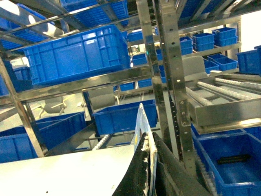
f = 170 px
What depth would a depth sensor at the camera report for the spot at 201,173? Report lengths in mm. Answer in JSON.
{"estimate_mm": 1023}
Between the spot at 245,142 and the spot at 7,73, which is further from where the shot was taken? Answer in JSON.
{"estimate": "spot at 245,142"}
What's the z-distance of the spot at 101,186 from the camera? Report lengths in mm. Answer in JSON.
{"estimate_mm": 570}
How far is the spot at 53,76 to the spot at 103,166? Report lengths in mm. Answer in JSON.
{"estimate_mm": 434}
